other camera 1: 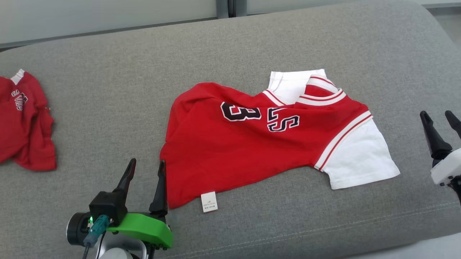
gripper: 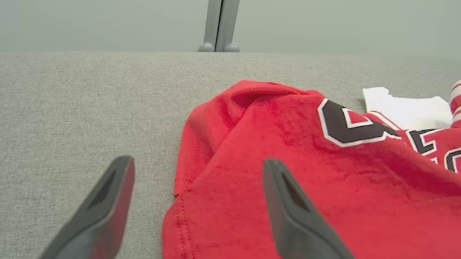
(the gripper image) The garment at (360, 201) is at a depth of 9.5 in.
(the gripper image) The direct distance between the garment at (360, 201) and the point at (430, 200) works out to 2.3 in.
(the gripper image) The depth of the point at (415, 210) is 9.9 in.
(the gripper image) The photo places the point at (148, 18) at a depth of 29.0 in.
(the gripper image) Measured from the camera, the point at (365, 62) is 20.3 in away.
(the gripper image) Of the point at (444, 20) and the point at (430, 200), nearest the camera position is the point at (430, 200).
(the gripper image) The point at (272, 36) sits 33.9 in from the camera.
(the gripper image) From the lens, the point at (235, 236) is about 7.7 in away.
